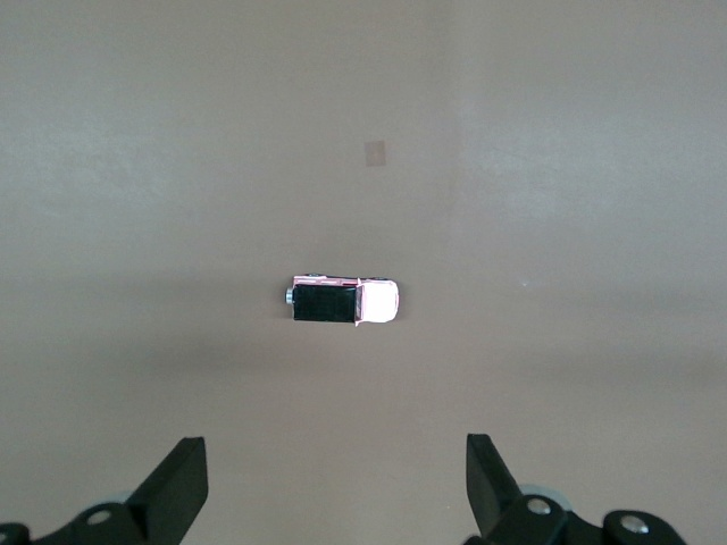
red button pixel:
no red button in view
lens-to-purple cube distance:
not in view
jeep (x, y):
(343, 300)
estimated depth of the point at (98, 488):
57.9 centimeters
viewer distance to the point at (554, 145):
52.6 centimeters
